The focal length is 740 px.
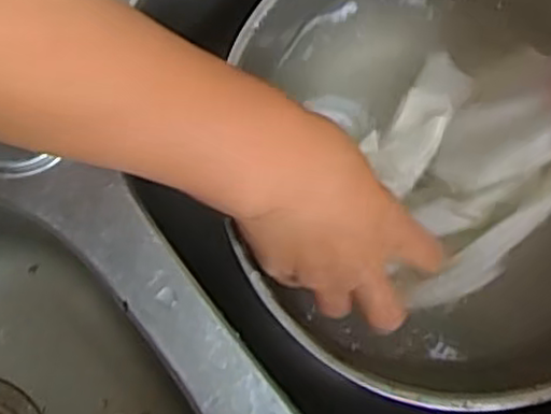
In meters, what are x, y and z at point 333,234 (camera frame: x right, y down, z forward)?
(0.027, 0.013, 0.368)

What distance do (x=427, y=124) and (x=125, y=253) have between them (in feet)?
0.755

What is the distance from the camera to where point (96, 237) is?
33.1cm

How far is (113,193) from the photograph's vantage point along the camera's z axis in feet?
1.103

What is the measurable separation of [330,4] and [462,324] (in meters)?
0.217

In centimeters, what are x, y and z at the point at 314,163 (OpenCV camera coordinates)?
(1.8, -2.0, 34.9)

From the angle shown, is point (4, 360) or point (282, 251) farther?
point (4, 360)

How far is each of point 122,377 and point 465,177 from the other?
0.247m

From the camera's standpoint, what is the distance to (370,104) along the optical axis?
1.630ft

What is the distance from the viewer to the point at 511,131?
0.447 meters

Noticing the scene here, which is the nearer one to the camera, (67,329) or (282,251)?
(282,251)

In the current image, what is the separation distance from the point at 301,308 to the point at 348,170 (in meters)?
0.116

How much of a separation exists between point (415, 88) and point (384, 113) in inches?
1.05

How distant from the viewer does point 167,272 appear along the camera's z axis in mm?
334

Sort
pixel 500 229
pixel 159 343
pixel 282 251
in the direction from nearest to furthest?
1. pixel 159 343
2. pixel 282 251
3. pixel 500 229

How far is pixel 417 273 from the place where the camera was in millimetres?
460

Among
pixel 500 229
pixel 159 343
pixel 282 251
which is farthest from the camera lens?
pixel 500 229

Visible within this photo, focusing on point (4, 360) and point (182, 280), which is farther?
point (4, 360)

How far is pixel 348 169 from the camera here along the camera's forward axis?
1.207 feet

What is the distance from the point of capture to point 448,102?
1.567 ft

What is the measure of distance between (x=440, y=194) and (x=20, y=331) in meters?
0.281

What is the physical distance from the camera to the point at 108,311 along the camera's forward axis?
18.84 inches

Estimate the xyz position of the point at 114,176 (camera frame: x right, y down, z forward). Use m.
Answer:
(-0.074, -0.014, 0.338)
